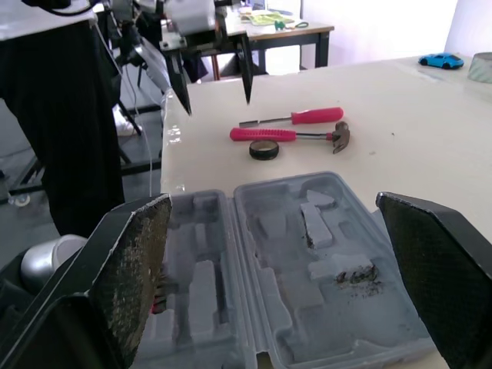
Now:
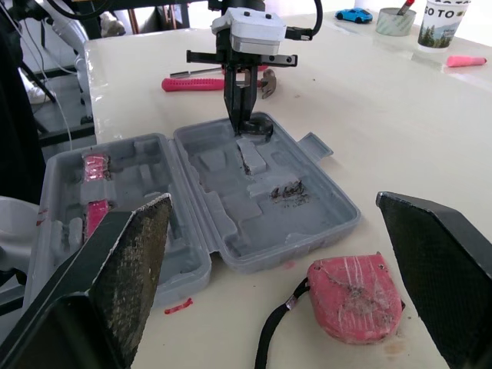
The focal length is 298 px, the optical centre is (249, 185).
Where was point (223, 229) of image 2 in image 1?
[275, 321]
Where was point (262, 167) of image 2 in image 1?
[327, 241]
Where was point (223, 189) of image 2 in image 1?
[281, 263]
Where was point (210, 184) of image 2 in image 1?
[267, 254]
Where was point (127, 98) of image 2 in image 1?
[196, 146]
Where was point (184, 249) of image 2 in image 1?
[229, 339]
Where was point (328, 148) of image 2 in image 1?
hidden
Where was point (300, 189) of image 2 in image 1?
[373, 275]
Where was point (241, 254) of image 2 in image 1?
[295, 358]
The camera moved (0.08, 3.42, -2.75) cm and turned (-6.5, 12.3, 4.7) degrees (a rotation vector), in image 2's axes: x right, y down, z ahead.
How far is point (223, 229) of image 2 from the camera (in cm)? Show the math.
In image 1: (275, 321)
Lens distortion: small
Without the rotation = (275, 321) rotated by (6.5, -12.3, -4.7) degrees = (220, 282)
Shift in y = 282 - 229 = 53 px
Pixels from centre = 282 - 185 = 97 px
Depth = (focal length * move down - pixels from centre * move ahead) / shift = (298 * 3.42 - 97 * (-2.75)) / 53 = (1019.16 - (-266.75)) / 53 = 1285.91 / 53 = 24.3 cm
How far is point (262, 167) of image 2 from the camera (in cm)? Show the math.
In image 1: (327, 241)
Lens distortion: small
Without the rotation = (327, 241) rotated by (6.5, -12.3, -4.7) degrees = (263, 202)
Shift in y = 202 - 167 = 35 px
Pixels from centre = 202 - 185 = 17 px
Depth = (focal length * move down - pixels from centre * move ahead) / shift = (298 * 3.42 - 17 * (-2.75)) / 35 = (1019.16 - (-46.75)) / 35 = 1065.91 / 35 = 30.5 cm
